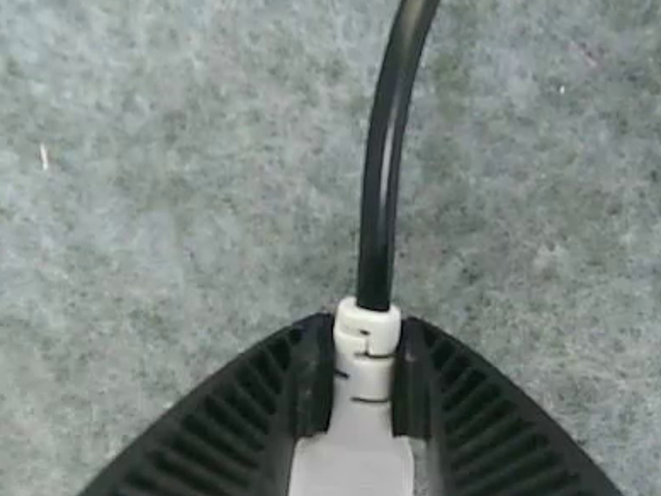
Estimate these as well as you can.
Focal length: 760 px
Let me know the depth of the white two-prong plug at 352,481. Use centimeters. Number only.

12.6

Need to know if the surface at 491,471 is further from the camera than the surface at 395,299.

No.

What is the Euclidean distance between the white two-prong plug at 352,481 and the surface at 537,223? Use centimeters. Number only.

5.3

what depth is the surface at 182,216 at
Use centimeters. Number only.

13.0

